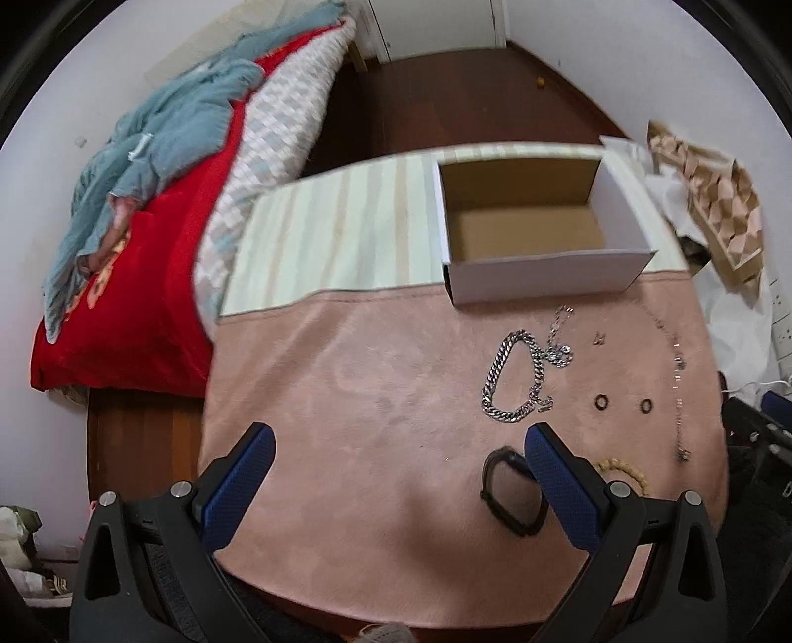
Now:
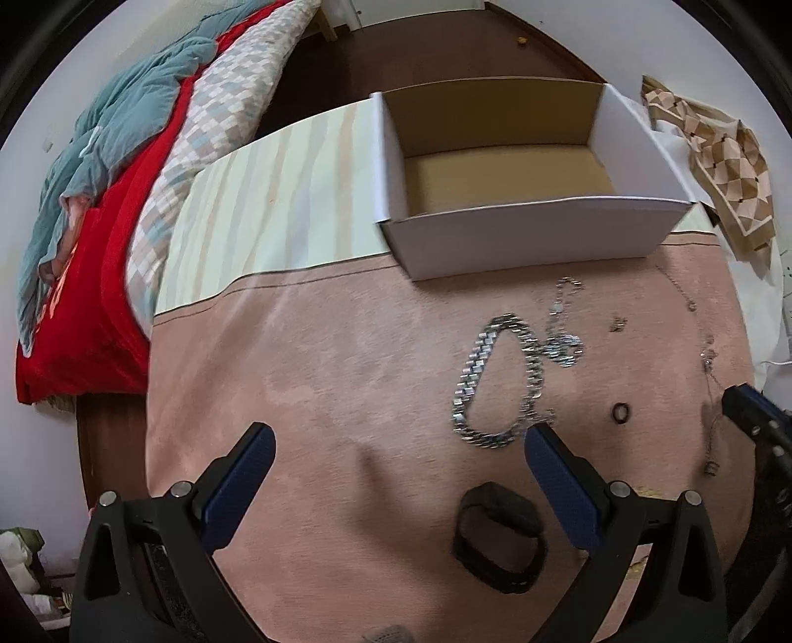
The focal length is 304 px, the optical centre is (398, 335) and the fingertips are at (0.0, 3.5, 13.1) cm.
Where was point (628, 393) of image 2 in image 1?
[607, 388]
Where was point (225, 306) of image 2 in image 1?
[302, 313]
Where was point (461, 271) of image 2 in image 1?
[490, 299]
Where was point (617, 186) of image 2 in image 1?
[606, 237]
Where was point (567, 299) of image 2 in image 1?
[562, 321]
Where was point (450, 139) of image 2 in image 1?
[483, 199]
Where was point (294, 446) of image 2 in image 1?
[357, 423]
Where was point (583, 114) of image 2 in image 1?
[584, 181]
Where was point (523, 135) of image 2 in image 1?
[538, 197]
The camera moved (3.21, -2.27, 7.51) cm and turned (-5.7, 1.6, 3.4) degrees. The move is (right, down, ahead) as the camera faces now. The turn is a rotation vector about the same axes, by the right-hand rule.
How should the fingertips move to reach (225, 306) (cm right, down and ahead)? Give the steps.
Same point in image 1: (302, 313)
Lens distortion: too large to triangulate
Depth by eye ≈ 22.5 cm
Right of the camera ≈ -14.4 cm
Down from the camera ≈ -2.4 cm
From the fingertips = (right, down, depth) - fingertips = (-14.4, -2.4, 22.5) - (0.0, 3.5, 13.1) = (-14.4, -5.9, 9.4) cm
Would closing now pinch that exact spot? no
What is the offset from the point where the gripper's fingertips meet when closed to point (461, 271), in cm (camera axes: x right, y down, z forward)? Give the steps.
Same point in image 1: (490, 299)
Lens distortion: too large to triangulate
Depth by eye ≈ 18.5 cm
Right of the camera ≈ 4.0 cm
Down from the camera ≈ -4.0 cm
From the fingertips = (right, down, depth) - fingertips = (4.0, -4.0, 18.5) - (0.0, 3.5, 13.1) = (4.0, -7.5, 5.4) cm
Would closing now pinch that exact spot? no
